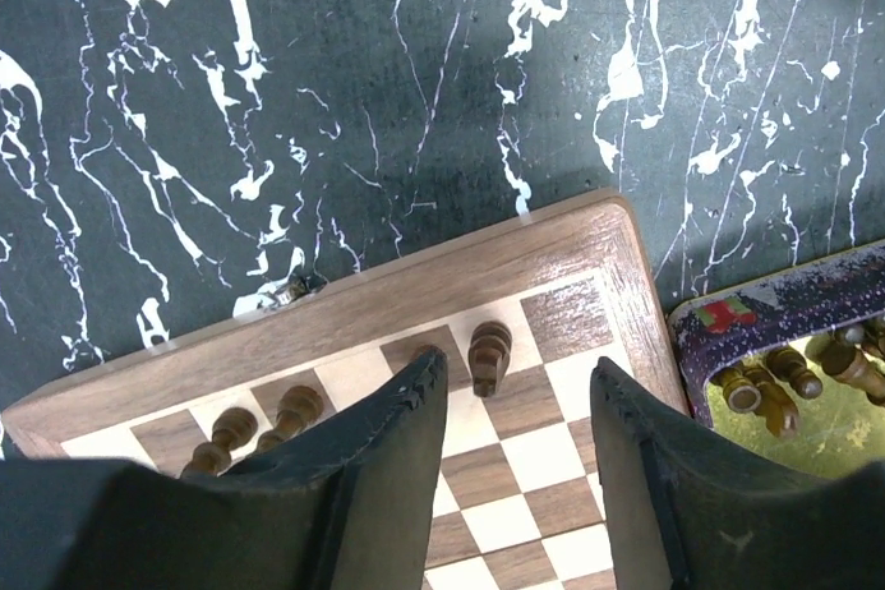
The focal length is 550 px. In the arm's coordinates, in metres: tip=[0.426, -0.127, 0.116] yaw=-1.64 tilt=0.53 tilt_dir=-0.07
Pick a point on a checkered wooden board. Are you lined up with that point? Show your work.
Checkered wooden board: pixel (517, 535)
Where the gripper would land: (518, 281)
Error right in the picture ~ 0.000 m
Error up in the picture ~ -0.127 m
Picture right, in the arm's axes = (cos(yaw), sin(yaw)) = (cos(-1.64), sin(-1.64)) = (-0.069, -0.998)
Picture up, in the arm's axes = (-sin(yaw), cos(yaw)) = (0.998, -0.069)
Move = error right * picture right + error up * picture up = 0.000 * (-0.069, -0.998) + (-0.127) * (0.998, -0.069) = (-0.127, 0.009) m
New position = tip + move = (0.426, -0.127) + (-0.127, 0.009) = (0.299, -0.118) m
Distance to move = sqrt((-0.127)**2 + 0.009**2) = 0.127 m
Lined up (within 0.02 m)? 0.127 >= 0.02, so no
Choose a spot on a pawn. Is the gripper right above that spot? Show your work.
Pawn: pixel (235, 422)
Where the gripper would land: (518, 281)
Error right in the picture ~ -0.118 m
Error up in the picture ~ -0.059 m
Picture right, in the arm's axes = (cos(yaw), sin(yaw)) = (cos(-1.64), sin(-1.64)) = (-0.069, -0.998)
Picture up, in the arm's axes = (-sin(yaw), cos(yaw)) = (0.998, -0.069)
Move = error right * picture right + error up * picture up = -0.118 * (-0.069, -0.998) + (-0.059) * (0.998, -0.069) = (-0.051, 0.122) m
New position = tip + move = (0.426, -0.127) + (-0.051, 0.122) = (0.375, -0.005) m
Distance to move = sqrt((-0.051)**2 + 0.122**2) = 0.132 m
Lined up (within 0.02 m)? 0.132 >= 0.02, so no
